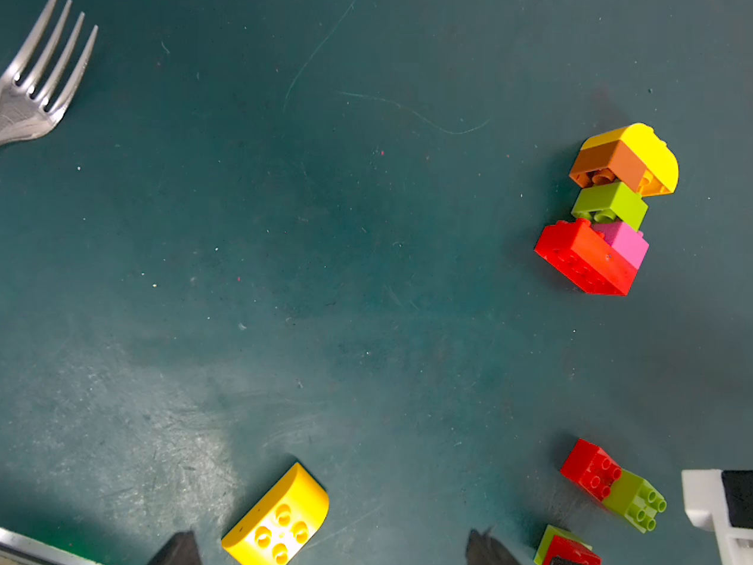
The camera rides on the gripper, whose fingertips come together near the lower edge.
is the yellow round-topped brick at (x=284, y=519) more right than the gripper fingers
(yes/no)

no

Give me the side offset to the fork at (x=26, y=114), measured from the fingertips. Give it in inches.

left by 5.7 in

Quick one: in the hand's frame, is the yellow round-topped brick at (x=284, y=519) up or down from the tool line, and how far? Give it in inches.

down by 4.2 in

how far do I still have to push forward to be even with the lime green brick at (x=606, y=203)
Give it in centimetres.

around 20.9 cm

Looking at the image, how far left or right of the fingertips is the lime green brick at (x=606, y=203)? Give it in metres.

right by 0.178 m

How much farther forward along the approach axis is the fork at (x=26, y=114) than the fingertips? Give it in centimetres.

around 14.8 cm

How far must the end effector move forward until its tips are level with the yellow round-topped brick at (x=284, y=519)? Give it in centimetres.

around 10.0 cm

